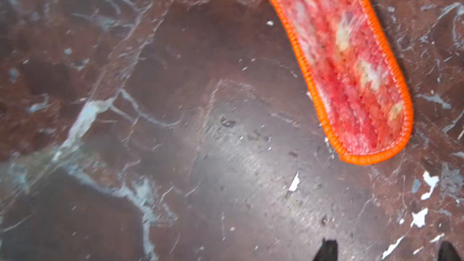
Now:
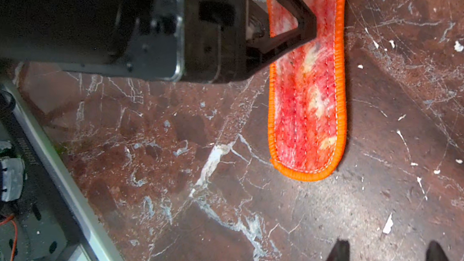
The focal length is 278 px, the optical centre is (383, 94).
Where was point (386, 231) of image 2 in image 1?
[292, 189]
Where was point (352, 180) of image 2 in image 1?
[258, 140]
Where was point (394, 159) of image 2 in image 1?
[303, 120]
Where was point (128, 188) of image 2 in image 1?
out of view
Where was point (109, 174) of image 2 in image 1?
out of view
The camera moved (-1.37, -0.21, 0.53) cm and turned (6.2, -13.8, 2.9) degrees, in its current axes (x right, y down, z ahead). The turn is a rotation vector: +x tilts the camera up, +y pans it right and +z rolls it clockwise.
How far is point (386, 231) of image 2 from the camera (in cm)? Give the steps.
In image 1: (292, 189)
Lens distortion: small, but non-square pixels can throw off triangulation
Depth by eye ≈ 17.5 cm
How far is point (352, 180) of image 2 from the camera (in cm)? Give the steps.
In image 1: (258, 140)
Lens distortion: small, but non-square pixels can throw off triangulation
Depth by eye ≈ 18.3 cm
